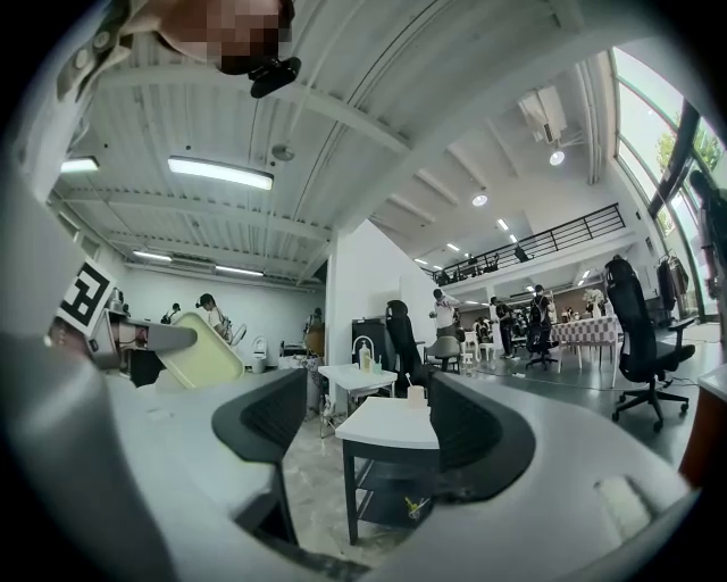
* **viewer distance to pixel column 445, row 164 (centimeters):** 459.7
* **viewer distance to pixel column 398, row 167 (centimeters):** 138.1
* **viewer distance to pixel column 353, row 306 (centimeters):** 228.9
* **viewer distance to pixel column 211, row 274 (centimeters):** 373.2
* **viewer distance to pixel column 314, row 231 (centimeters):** 266.2
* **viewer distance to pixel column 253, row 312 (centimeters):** 435.9
